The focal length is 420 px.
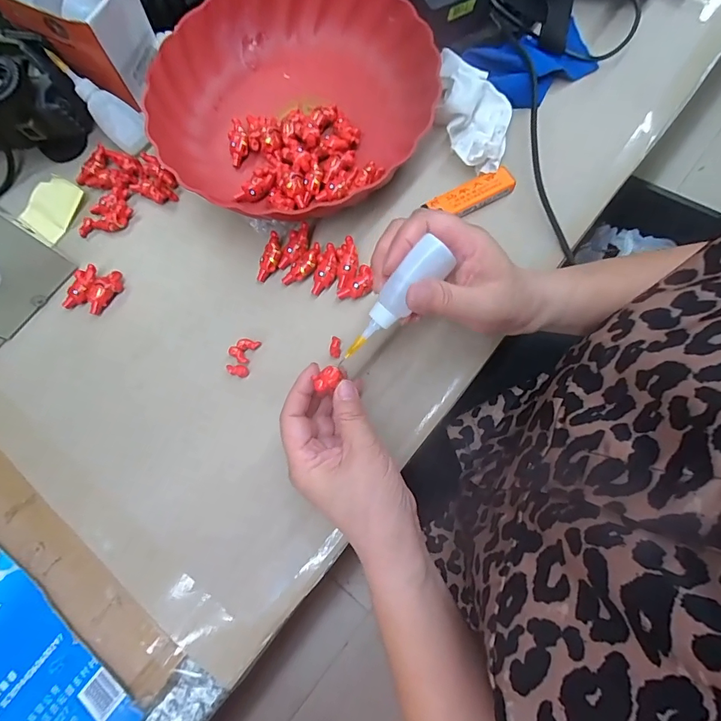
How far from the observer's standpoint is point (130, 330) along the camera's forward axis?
0.367 m

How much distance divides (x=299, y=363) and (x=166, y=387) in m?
0.113

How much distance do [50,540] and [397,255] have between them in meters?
0.333

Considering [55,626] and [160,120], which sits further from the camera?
[160,120]

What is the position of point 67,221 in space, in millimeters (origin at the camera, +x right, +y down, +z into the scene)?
(-276, -130, 400)

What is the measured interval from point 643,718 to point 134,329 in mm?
397

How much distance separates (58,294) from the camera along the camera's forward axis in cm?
37.2

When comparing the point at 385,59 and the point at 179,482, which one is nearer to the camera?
the point at 179,482

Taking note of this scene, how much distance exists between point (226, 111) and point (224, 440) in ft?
1.054

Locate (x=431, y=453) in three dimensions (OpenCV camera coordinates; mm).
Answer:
(70, 92, 421)

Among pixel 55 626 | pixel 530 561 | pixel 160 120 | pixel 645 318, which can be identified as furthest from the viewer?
pixel 160 120

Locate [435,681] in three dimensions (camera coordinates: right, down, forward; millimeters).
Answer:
(44, 187, 247)

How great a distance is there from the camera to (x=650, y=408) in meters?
0.201

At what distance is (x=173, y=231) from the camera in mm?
384

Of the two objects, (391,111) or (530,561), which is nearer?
(530,561)

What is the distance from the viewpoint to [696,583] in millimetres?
151

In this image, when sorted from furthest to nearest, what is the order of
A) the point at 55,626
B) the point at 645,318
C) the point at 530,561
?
the point at 55,626
the point at 645,318
the point at 530,561

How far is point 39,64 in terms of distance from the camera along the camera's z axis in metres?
0.366

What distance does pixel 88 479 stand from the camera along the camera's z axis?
13.18 inches

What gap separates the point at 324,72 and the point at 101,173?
238mm

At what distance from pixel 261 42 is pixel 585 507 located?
1.602 ft

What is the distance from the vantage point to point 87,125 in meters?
0.401

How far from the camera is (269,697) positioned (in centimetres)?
93.1
